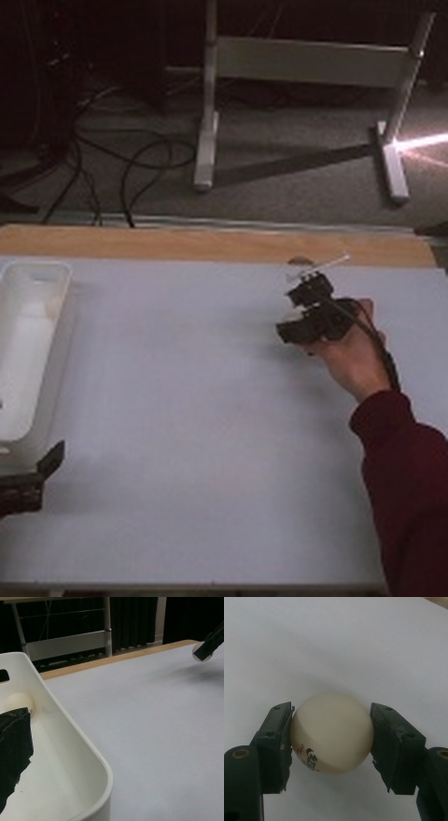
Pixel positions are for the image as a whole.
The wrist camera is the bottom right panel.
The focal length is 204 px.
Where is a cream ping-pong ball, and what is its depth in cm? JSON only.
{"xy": [331, 734], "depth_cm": 8.1}
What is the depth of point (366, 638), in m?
0.18
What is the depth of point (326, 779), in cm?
14.2
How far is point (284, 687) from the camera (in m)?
0.16
